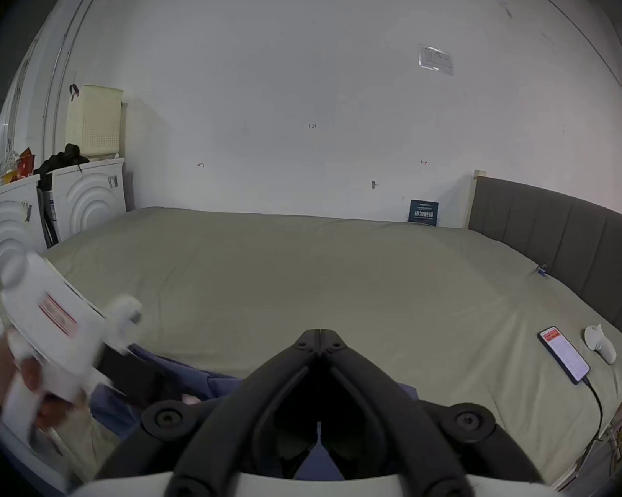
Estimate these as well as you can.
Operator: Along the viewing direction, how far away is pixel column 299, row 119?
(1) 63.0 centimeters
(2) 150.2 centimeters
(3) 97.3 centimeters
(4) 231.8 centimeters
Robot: 3
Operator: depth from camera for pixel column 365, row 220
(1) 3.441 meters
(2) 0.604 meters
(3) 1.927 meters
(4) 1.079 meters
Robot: 4
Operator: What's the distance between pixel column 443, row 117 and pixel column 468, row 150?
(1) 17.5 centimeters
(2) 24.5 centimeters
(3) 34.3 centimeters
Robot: 2
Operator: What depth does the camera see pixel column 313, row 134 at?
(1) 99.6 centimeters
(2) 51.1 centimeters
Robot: 1
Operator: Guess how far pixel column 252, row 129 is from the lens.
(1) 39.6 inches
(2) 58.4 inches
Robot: 1
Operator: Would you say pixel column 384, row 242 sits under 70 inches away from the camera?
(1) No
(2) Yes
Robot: 2
